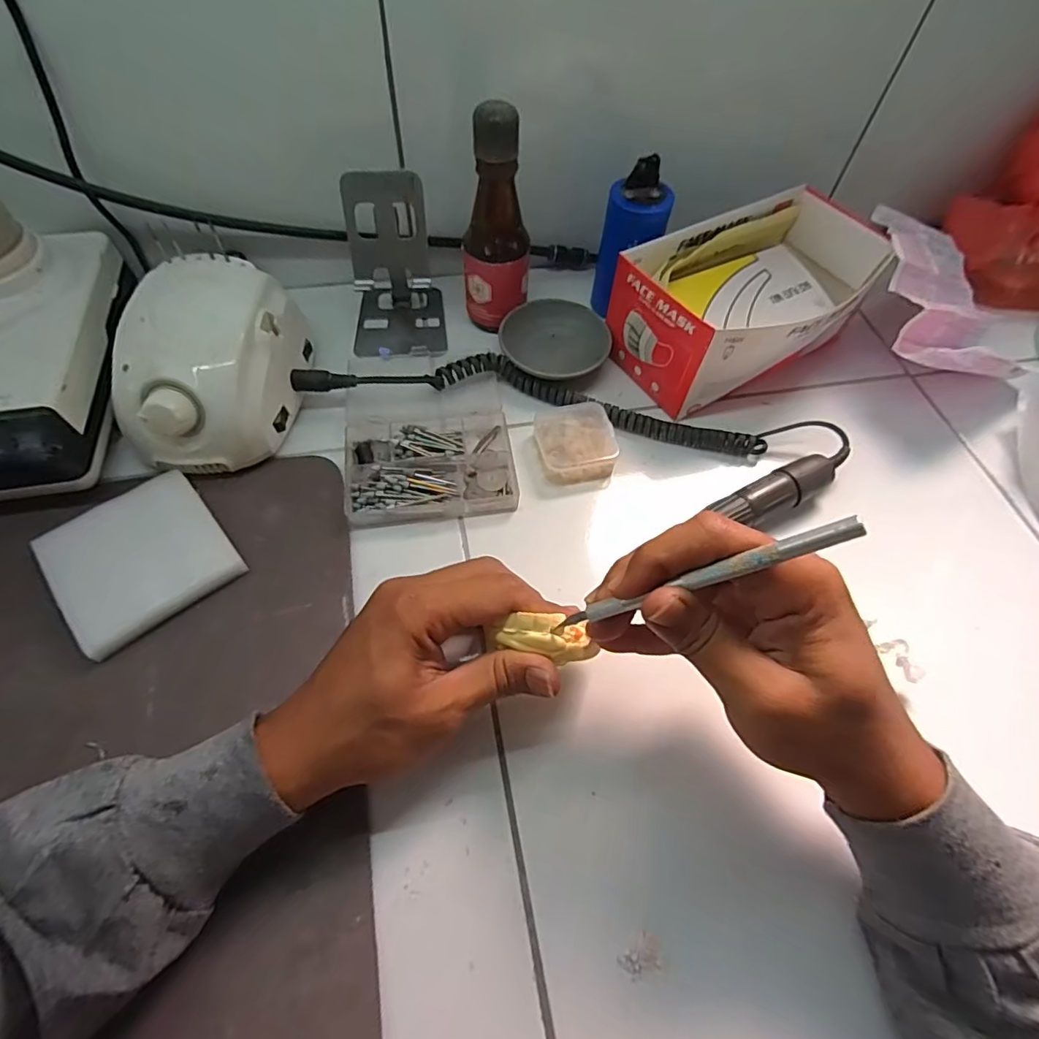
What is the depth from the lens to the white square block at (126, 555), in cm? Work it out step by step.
Edge pixels: (57, 607), (211, 512)
True size across the line of sight ≈ 11.4 cm
Size in the image = √((211 − 57)² + (607 − 512)²) = 181 px
Focal length ≈ 540 px
Depth = focal length × true size / size in the image = 540 × 11.4 / 181 = 34.0 cm
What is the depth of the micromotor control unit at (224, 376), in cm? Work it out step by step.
Edge pixels: (215, 253), (214, 473)
True size across the line of sight ≈ 15.6 cm
Size in the image = √((215 − 214)² + (473 − 253)²) = 220 px
Depth = focal length × true size / size in the image = 540 × 15.6 / 220 = 38.3 cm
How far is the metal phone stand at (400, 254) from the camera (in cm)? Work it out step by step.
Edge pixels: (385, 171), (401, 356)
True size across the line of sight ≈ 14.6 cm
Size in the image = √((401 − 385)² + (356 − 171)²) = 186 px
Depth = focal length × true size / size in the image = 540 × 14.6 / 186 = 42.4 cm
